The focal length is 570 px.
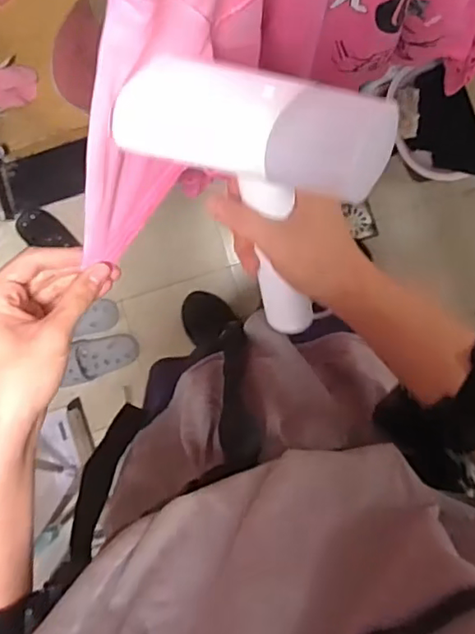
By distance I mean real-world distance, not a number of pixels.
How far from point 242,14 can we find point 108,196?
19.7 cm

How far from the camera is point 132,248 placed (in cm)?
153.2

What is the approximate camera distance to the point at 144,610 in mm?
329

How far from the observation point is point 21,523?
0.42 metres

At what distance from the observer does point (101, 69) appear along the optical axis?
0.32m

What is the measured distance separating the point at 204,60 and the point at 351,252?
193mm

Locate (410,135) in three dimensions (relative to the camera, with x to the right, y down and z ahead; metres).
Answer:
(0.395, -0.424, 1.216)

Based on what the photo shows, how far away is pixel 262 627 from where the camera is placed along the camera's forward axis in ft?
0.98

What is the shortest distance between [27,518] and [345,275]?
26.9 cm

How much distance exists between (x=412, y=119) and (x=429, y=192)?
29.0cm

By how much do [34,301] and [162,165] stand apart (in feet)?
0.47

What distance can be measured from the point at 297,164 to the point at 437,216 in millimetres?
1263

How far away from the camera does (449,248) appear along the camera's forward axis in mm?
1487

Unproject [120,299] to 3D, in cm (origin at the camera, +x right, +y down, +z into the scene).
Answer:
(-31.2, -7.4, 156.1)

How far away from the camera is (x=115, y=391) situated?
5.211 feet

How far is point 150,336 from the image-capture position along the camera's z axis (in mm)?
1565

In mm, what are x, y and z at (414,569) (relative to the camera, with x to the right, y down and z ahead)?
(87, 114, 308)

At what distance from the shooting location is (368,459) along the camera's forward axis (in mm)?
385
